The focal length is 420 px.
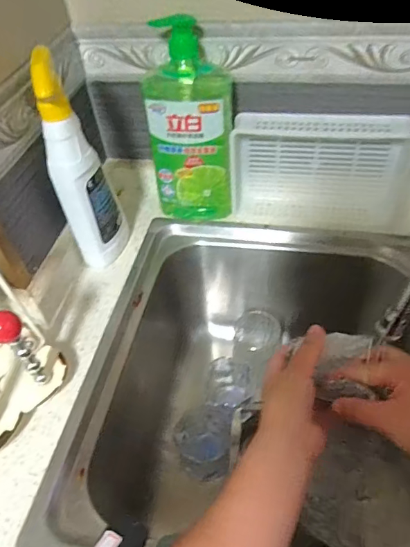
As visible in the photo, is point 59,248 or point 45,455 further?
point 59,248

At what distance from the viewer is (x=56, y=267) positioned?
54.2 cm

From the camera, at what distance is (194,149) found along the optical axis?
1.816 ft

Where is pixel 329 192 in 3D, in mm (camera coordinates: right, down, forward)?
(180, -118, 615)

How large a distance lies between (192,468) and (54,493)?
0.21 metres

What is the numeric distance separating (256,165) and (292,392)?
0.34 meters

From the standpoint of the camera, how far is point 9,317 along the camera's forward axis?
38.3cm

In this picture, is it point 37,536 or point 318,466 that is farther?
point 318,466

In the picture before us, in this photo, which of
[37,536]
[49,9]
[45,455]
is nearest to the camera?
[37,536]

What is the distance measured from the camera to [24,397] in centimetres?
44.2

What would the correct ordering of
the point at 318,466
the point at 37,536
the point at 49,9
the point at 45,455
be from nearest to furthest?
1. the point at 37,536
2. the point at 45,455
3. the point at 49,9
4. the point at 318,466

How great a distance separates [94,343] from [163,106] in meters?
0.30

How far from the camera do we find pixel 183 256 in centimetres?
62.5

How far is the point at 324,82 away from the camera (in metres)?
0.53

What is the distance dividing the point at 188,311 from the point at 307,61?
0.38 metres

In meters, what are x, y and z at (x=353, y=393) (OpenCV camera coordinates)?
(0.140, 0.113, 0.401)

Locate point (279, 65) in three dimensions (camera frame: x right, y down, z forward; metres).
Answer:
(0.092, -0.258, 0.526)

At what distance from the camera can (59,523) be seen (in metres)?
0.37

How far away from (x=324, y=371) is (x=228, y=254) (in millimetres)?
394

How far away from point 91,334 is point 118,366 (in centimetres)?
5.7

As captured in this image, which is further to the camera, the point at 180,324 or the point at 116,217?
the point at 180,324

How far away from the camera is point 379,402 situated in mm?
380

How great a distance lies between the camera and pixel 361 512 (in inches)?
22.17
